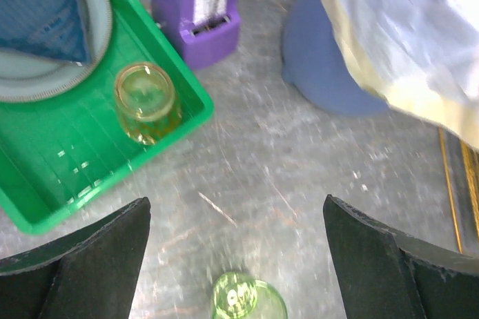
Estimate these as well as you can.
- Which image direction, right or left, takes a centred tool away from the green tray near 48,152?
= right
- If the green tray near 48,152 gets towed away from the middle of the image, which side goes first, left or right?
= left
